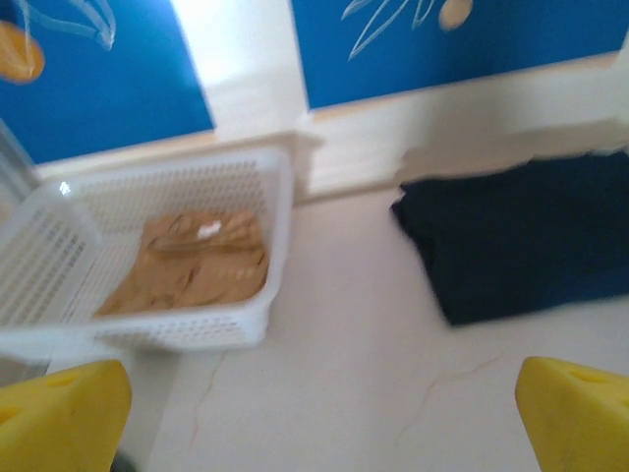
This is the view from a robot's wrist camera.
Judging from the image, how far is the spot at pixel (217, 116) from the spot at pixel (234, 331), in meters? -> 0.283 m.
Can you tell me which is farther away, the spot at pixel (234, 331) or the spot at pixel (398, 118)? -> The spot at pixel (398, 118).
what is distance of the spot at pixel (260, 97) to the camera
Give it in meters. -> 0.486 m.
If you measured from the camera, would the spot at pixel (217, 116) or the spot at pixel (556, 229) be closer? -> The spot at pixel (556, 229).
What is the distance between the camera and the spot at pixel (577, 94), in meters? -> 0.526 m.
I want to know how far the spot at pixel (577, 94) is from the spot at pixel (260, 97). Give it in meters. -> 0.431 m.
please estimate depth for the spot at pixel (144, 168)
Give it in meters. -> 0.508 m.
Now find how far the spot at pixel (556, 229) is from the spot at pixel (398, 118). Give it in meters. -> 0.238 m.
